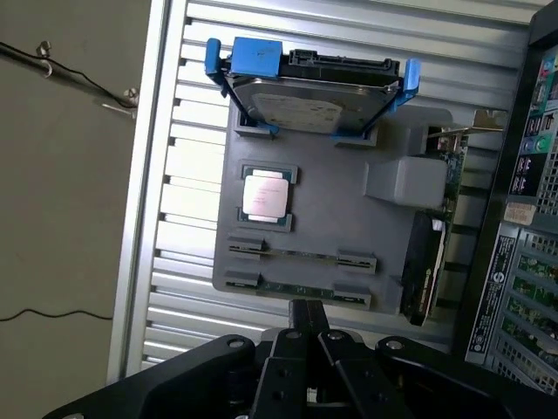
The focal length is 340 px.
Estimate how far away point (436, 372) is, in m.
0.09
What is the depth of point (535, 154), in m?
0.29
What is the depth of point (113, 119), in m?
1.23
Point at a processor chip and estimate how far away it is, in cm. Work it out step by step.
Pixel: (266, 192)
Edge pixels: (243, 196), (287, 199)
Size in pixels = sqrt((287 - 243)^2 + (199 - 196)^2) = 44 px
Actual size ≈ 4.2 cm
Depth = focal length * actual size / size in pixels = 340 * 4.2 / 44 = 32.5 cm
